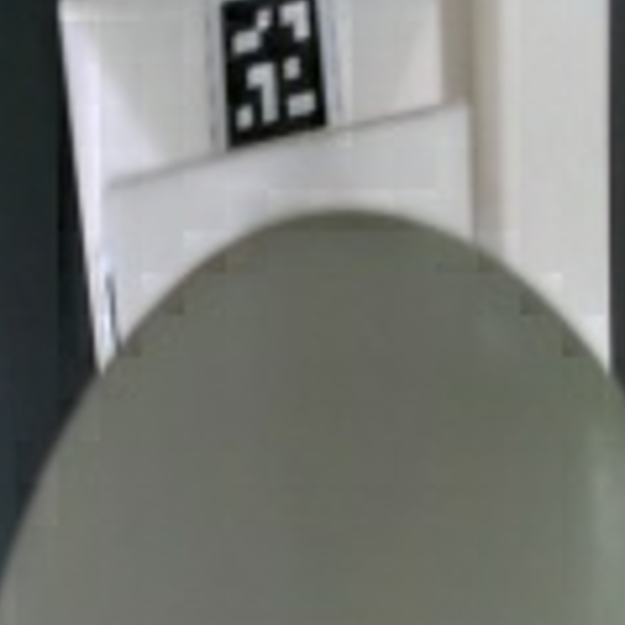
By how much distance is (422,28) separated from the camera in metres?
0.17

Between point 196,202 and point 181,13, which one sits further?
point 181,13

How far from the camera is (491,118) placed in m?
0.17

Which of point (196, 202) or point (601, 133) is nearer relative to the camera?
point (196, 202)

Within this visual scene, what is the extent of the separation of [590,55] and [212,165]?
0.07 meters

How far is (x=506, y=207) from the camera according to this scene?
161 millimetres

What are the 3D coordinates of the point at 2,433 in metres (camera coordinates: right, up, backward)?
(-0.073, -0.016, -0.192)

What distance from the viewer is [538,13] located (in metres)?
0.16

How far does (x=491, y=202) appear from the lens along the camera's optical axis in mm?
168

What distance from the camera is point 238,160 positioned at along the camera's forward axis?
4.98 inches

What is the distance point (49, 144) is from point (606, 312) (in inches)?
4.70

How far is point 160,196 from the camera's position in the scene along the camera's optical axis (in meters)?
0.12

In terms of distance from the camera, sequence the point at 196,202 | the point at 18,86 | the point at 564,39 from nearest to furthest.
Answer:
the point at 196,202, the point at 564,39, the point at 18,86

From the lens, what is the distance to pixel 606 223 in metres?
0.16

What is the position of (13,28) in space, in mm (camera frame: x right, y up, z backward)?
(-66, 35, -180)
